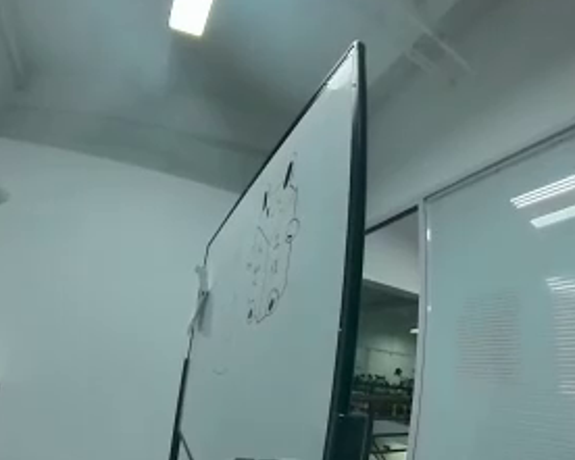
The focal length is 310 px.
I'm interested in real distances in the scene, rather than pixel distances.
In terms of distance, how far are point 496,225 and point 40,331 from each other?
2932mm

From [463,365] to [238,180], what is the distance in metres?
2.226

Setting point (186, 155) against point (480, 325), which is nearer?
point (480, 325)

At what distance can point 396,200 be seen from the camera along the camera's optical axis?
2.504 metres

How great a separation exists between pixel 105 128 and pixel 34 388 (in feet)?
6.954

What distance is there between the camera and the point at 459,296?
5.611 ft

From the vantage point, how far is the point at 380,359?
2808mm

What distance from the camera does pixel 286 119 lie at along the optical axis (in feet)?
10.640

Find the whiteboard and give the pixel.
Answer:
[284,300]

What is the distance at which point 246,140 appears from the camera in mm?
3019

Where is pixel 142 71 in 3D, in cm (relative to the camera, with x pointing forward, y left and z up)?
(260.8, 122.6, 145.8)

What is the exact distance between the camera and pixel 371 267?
298.5 centimetres

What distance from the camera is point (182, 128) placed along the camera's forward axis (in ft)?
9.071

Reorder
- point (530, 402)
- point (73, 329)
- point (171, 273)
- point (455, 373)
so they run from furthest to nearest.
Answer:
point (171, 273)
point (73, 329)
point (455, 373)
point (530, 402)

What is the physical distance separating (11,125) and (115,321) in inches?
74.57

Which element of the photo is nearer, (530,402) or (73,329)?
(530,402)

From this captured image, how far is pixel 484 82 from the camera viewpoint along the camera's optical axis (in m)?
2.064

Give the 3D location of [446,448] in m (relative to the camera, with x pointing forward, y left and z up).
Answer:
(1.349, -0.904, -1.121)
